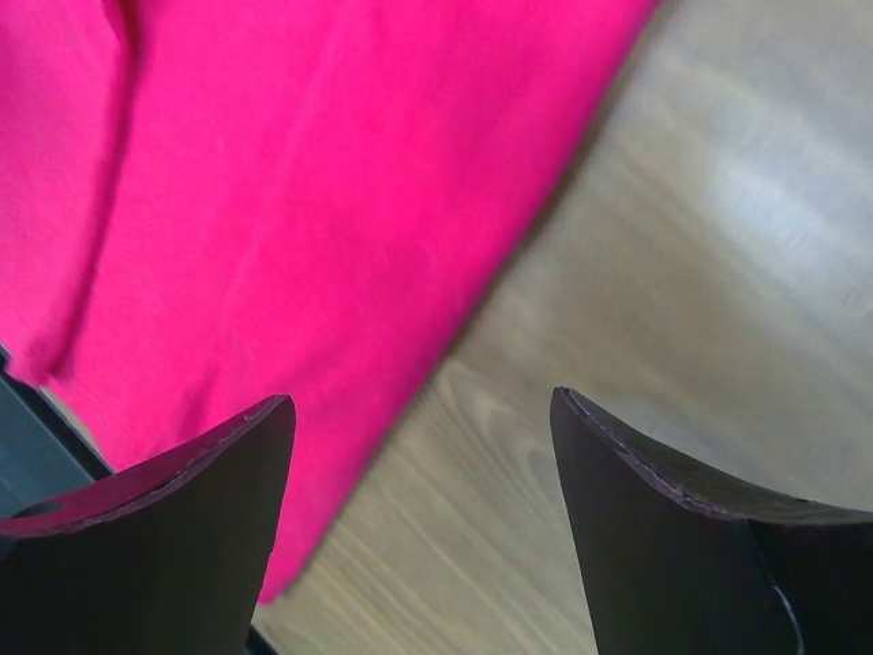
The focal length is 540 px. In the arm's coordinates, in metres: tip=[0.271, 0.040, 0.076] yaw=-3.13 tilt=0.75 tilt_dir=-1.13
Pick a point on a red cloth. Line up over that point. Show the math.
Red cloth: at (268, 197)
Where the gripper would land: (475, 357)
Gap right in the picture ≈ -0.082 m
Gap up in the picture ≈ 0.058 m
Picture right, in the arm's axes = (cos(yaw), sin(yaw)) = (cos(-3.13), sin(-3.13)) = (-1.000, -0.012)
Picture up, in the arm's axes = (-sin(yaw), cos(yaw)) = (0.012, -1.000)
Move = gap right × picture right + gap up × picture up = -0.082 × (-1.000, -0.012) + 0.058 × (0.012, -1.000) = (0.083, -0.057) m
Goal = tip + move = (0.271, 0.040) + (0.083, -0.057) = (0.354, -0.017) m
Length of the move = √(0.083² + (-0.057)²) = 0.101 m
Lined up already (within 0.02 m)? 0.101 ≥ 0.02, so no
